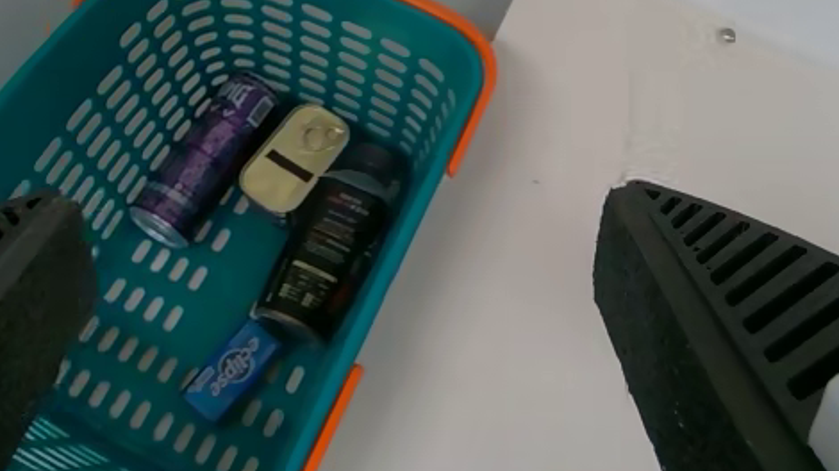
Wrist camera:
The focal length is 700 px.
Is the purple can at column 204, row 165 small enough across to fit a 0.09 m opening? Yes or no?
Yes.
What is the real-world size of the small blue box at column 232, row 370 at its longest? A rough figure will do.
~0.07 m.
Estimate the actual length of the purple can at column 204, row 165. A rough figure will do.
~0.16 m.
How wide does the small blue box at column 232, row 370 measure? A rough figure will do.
~0.04 m.
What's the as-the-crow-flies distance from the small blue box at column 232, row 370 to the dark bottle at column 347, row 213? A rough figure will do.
~0.15 m.
